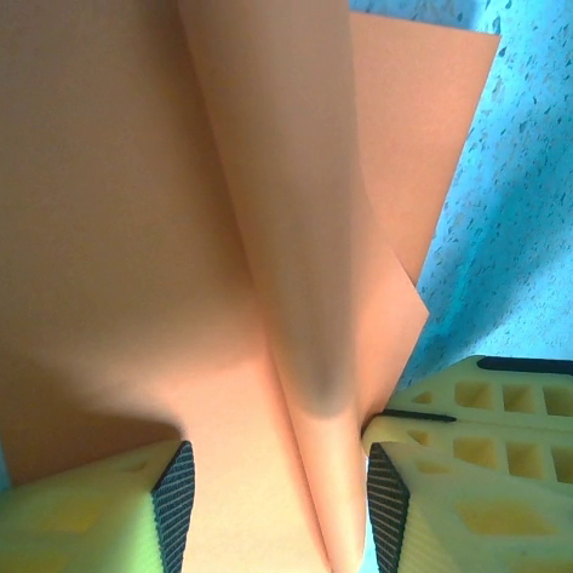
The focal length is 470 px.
Looking through the wrist camera, the vertical separation between the gripper's forward line and the orange sheet at 122,336 is thirty-five millimetres up.
To grasp the orange sheet at 122,336, the jaws have to slide left.
The distance from the camera to the orange sheet at 122,336 is seventy millimetres.
